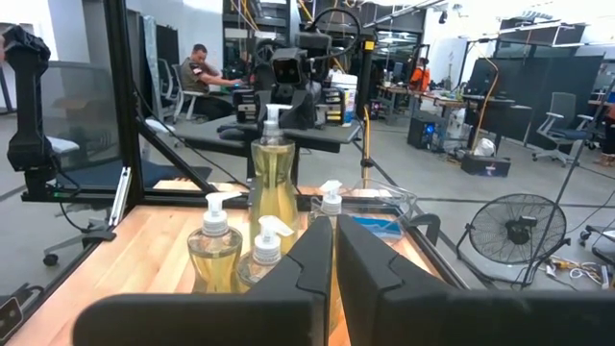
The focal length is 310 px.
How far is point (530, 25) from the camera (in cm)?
487.6
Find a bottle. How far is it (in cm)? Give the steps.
Location: (214, 241)
Endpoints: (187, 242), (241, 242)
Apparent span = 241 - 187 = 54 px
True span ≈ 6.0 cm
Depth = focal length × true span / apparent span = 310 × 6.0 / 54 = 34.4 cm
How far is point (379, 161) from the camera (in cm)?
435.4
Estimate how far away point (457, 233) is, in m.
2.628
